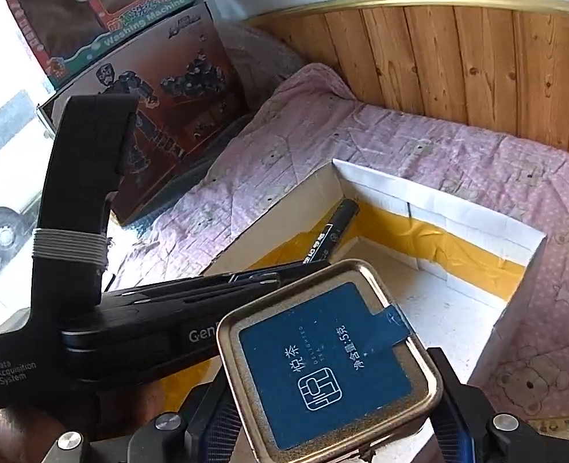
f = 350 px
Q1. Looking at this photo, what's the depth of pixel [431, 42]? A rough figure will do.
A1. 19 inches.

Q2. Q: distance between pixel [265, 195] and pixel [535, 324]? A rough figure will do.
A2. 17 inches.

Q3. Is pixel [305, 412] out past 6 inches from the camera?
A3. No.

